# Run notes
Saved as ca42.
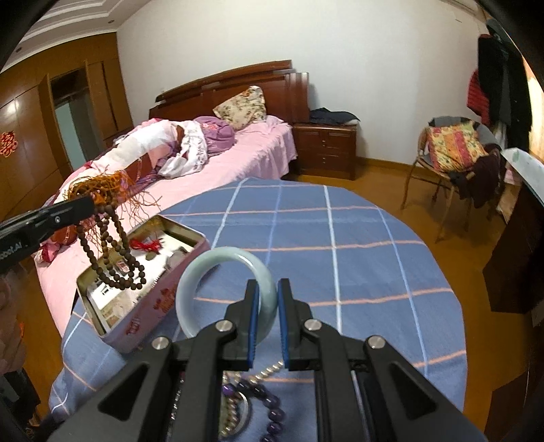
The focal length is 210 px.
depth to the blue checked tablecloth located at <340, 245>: 28.5 centimeters
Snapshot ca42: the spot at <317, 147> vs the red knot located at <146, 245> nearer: The red knot located at <146, 245>
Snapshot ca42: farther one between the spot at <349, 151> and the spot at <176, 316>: The spot at <349, 151>
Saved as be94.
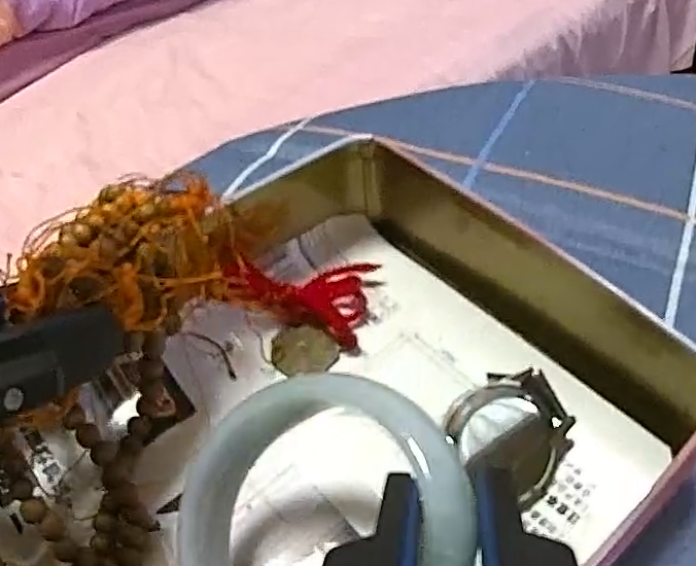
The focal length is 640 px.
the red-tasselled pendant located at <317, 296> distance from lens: 21.3 centimeters
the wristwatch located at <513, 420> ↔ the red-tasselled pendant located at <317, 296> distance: 8.0 centimeters
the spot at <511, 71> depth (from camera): 71.0 centimeters
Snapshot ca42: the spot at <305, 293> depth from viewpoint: 23.9 centimeters
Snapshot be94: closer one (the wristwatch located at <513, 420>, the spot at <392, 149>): The wristwatch located at <513, 420>
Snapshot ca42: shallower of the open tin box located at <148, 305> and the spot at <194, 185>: The open tin box located at <148, 305>
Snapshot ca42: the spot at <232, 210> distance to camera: 38.9 centimeters
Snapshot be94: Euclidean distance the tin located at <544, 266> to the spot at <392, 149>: 6.7 centimeters
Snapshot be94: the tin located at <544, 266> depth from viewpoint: 17.7 centimeters
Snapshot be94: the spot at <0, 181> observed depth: 60.7 centimeters
